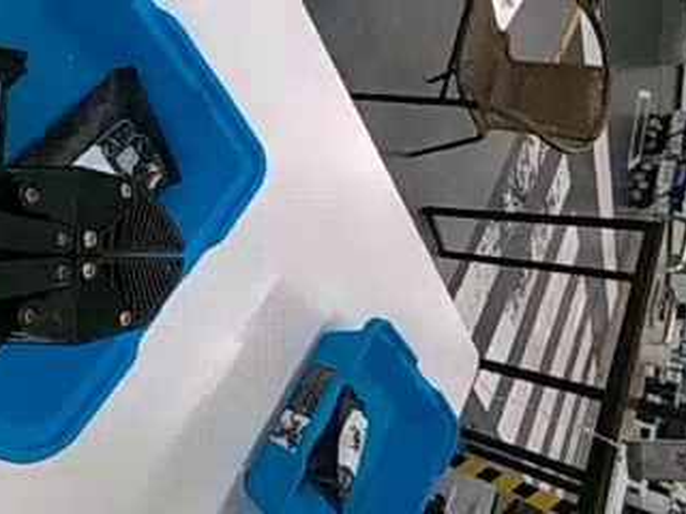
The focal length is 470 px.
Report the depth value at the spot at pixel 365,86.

178cm.

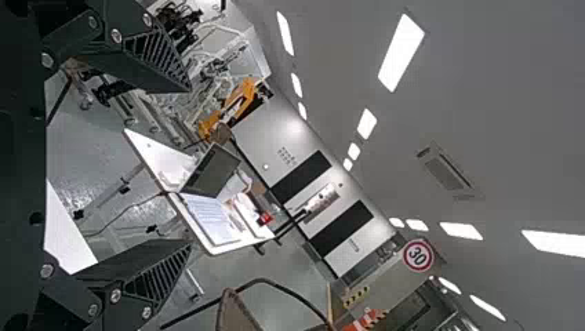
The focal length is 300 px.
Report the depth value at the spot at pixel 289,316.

393cm.

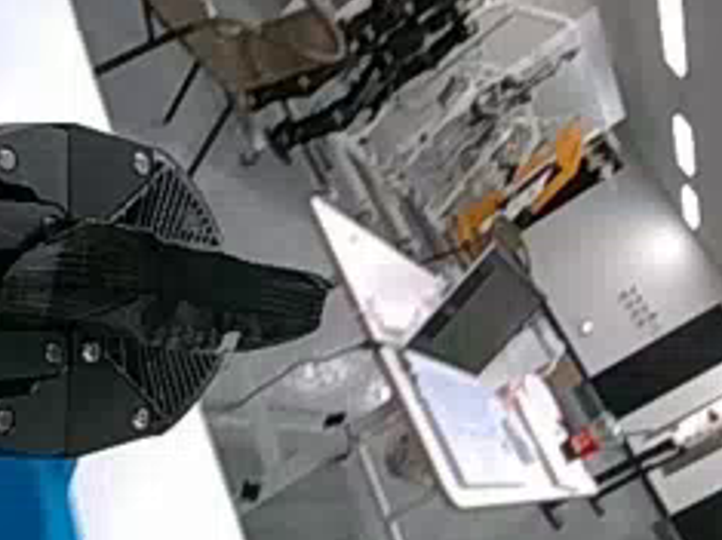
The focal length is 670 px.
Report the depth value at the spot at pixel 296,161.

381cm.

